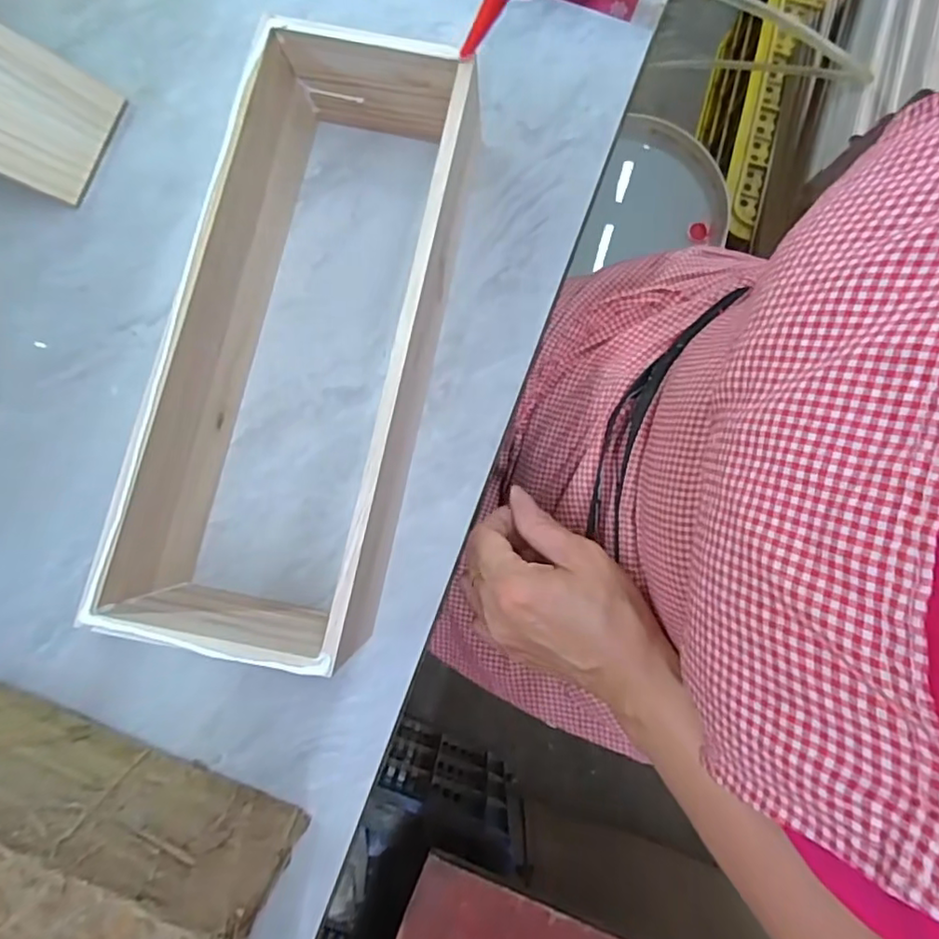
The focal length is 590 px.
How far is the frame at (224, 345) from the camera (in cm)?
35.2
